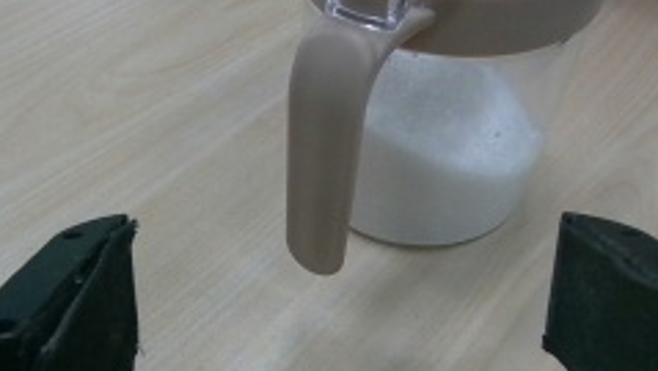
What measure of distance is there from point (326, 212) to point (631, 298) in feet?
0.25

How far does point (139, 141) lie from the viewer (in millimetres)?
232

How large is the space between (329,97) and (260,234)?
8.7cm

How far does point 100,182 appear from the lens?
8.50 inches

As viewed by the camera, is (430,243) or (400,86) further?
(430,243)

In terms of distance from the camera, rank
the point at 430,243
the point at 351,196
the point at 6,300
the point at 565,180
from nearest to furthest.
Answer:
the point at 6,300 < the point at 351,196 < the point at 430,243 < the point at 565,180

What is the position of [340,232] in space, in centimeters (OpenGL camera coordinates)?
(0.3, -1.2, -15.1)

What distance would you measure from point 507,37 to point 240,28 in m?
0.17

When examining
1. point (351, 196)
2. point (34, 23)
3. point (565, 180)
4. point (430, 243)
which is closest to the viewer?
point (351, 196)

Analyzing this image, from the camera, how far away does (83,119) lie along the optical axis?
0.24 m

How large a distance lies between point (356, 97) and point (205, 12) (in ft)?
0.64

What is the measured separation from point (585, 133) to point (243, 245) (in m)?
0.14

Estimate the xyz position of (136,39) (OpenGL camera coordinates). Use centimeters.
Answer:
(-9.1, 6.8, -27.8)

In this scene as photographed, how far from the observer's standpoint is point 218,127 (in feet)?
0.78

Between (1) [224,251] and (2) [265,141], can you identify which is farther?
(2) [265,141]

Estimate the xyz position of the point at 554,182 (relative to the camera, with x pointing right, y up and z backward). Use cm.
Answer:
(8.1, 0.1, -22.0)

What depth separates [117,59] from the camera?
10.55 inches

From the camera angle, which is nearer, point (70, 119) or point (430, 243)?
point (430, 243)

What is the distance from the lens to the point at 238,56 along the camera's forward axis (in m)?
0.27

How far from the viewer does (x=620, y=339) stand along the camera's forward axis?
0.272ft

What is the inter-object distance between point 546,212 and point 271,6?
16.9cm

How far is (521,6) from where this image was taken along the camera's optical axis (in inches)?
5.25

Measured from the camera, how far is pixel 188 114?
0.24 m
